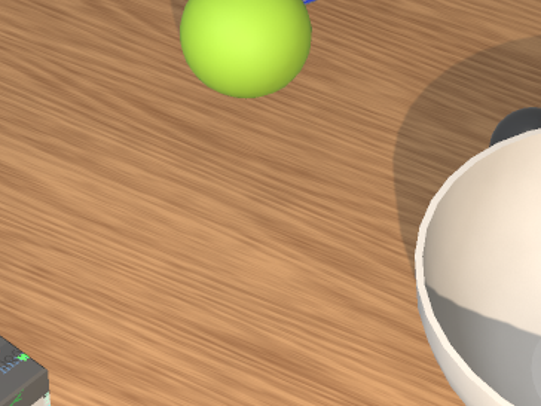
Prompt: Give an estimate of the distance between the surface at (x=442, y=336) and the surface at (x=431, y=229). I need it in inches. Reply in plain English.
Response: Between the surface at (x=442, y=336) and the surface at (x=431, y=229), the distance is 2.5 inches.

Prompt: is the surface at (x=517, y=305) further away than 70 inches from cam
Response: No.

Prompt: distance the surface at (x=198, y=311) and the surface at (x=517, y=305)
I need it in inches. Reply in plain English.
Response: Going straight from the surface at (x=198, y=311) to the surface at (x=517, y=305) covers 5.4 inches.

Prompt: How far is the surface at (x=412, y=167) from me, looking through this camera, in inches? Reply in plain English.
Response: The image puts the surface at (x=412, y=167) at a depth of 32.0 inches.

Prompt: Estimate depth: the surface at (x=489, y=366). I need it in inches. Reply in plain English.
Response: The z-distance from the camera to the surface at (x=489, y=366) is 28.1 inches.

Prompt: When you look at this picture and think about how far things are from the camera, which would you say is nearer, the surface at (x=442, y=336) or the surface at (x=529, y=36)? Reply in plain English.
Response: Of the surface at (x=529, y=36) and the surface at (x=442, y=336), the one nearer the lens is the surface at (x=442, y=336).

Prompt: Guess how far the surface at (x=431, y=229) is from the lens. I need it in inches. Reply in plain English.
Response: The z-distance from the camera to the surface at (x=431, y=229) is 27.6 inches.

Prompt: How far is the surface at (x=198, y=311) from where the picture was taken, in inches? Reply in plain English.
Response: The estimated depth of the surface at (x=198, y=311) from the camera is 29.3 inches.

